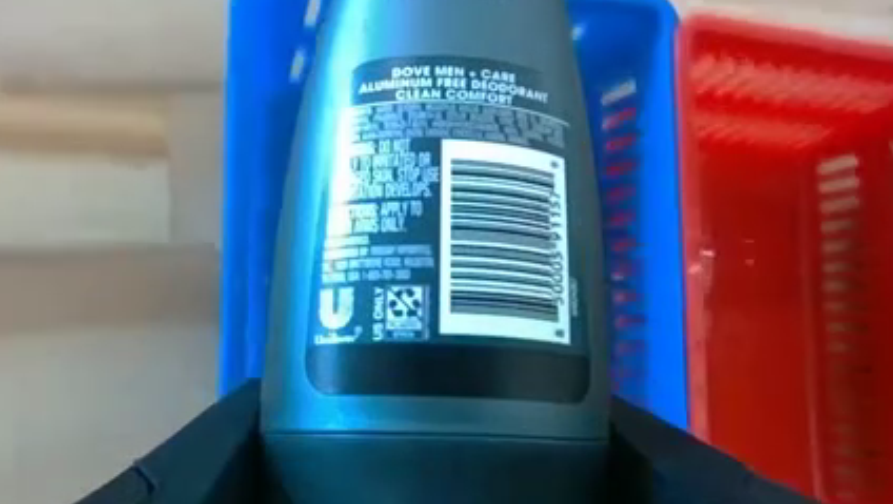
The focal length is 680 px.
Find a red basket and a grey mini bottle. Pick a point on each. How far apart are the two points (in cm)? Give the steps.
Red basket: at (851, 306), depth ≈ 24.2 cm
Grey mini bottle: at (437, 386), depth ≈ 7.6 cm
Difference across the image ≈ 16.9 cm
Depth difference = 24.2 - 7.6 = 16.6 cm
Distance = √(difference across the image² + depth difference²) = √(16.9² + 16.6²) = 23.7 cm
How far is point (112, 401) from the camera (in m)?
0.192
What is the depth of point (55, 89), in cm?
19.7
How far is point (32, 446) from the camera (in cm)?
18.4
